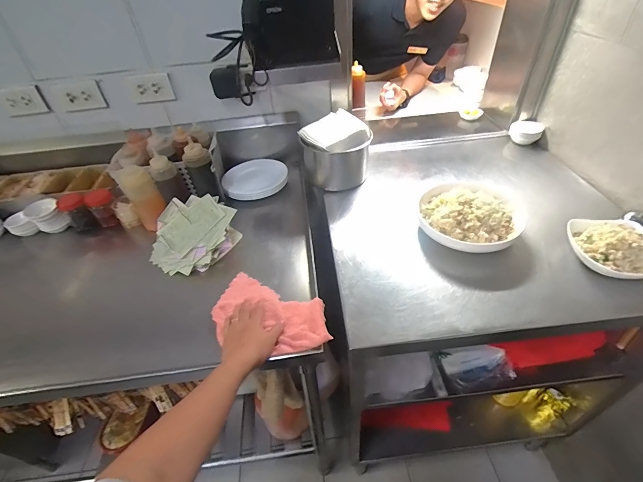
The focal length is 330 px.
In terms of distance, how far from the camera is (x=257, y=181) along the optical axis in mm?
933

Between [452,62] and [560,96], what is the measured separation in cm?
70.1

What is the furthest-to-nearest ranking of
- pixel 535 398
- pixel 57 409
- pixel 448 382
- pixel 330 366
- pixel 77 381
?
pixel 535 398
pixel 330 366
pixel 448 382
pixel 57 409
pixel 77 381

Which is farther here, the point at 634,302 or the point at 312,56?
the point at 312,56

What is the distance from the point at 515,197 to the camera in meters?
0.859

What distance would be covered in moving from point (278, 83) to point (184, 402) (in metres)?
0.613

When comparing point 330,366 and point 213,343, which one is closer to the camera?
point 213,343

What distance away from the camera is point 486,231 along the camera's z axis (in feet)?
2.244

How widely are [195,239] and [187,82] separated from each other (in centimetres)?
49.4

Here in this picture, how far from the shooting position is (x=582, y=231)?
0.671 metres

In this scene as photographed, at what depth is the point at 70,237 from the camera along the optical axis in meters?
0.930

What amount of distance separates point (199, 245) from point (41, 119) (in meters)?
0.761

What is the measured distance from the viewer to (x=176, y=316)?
708 mm

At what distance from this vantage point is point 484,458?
44.77 inches

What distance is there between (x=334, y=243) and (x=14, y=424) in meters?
0.776

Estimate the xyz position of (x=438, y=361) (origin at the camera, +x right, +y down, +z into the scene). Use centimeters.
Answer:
(31.2, 32.3, 88.4)

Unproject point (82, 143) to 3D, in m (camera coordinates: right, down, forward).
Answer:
(-0.723, -0.295, 1.001)

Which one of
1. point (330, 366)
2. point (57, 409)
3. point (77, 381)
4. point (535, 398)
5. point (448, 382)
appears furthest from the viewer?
point (535, 398)

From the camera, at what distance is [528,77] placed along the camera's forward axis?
99.0cm

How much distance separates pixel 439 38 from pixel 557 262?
1037 mm

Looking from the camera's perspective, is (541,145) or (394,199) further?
(541,145)

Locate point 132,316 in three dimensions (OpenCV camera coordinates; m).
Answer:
(-0.443, 0.177, 0.775)

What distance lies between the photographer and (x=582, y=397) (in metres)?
0.989
